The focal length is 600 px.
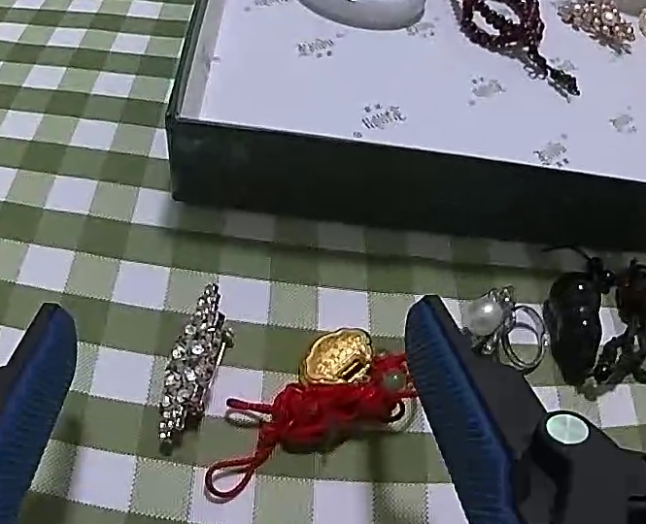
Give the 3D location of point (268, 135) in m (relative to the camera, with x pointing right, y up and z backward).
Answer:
(-0.014, 0.034, -0.156)

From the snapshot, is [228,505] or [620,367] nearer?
[228,505]

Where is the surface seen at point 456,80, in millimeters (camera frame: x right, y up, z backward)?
(59, 77, -247)

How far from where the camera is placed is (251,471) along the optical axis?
0.454 ft

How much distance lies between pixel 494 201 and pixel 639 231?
0.06m

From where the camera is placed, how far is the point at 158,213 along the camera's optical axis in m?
0.18

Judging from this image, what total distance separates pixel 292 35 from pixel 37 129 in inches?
4.60

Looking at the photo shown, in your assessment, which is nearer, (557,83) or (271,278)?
(271,278)

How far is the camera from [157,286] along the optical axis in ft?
0.54

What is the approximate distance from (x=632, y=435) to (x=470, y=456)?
0.11 metres

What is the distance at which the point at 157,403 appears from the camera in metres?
0.14

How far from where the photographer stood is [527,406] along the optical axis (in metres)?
0.09

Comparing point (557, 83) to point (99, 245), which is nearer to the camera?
point (99, 245)

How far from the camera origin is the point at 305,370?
15.4 cm

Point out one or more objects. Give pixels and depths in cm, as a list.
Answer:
- rhinestone brooch (188, 367): 14.4 cm

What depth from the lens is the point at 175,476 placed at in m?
0.13

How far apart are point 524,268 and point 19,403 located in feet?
0.52

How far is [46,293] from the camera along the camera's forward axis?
0.508 ft
